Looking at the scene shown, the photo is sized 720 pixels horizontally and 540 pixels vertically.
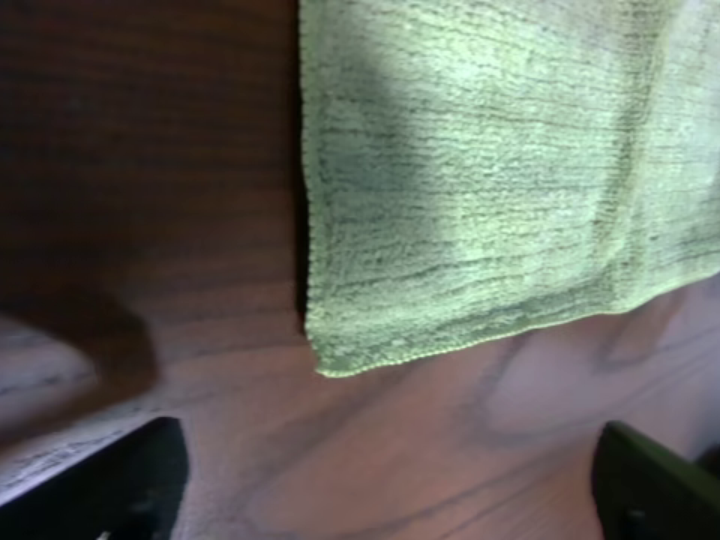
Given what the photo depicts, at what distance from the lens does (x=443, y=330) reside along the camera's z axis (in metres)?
0.151

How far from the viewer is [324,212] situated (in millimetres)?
120

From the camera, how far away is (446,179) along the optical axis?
0.477 feet

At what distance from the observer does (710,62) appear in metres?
0.232

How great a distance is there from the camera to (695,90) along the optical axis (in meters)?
0.230

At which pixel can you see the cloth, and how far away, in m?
(516, 167), 0.162 m

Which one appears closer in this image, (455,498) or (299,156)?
(299,156)

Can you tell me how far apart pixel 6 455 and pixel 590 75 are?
0.203m

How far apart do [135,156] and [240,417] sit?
66 millimetres

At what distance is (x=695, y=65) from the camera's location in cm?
22.4

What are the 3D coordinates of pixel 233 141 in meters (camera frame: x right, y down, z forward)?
(-0.028, -0.028, 0.108)

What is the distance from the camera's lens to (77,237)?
0.094m

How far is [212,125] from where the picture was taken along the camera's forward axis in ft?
0.344

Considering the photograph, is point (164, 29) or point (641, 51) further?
point (641, 51)

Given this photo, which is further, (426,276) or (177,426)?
(426,276)

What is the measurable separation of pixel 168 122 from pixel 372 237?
0.056 metres

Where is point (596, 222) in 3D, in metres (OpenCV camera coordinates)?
(0.098, -0.020, 0.196)

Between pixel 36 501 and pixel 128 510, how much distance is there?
19 millimetres
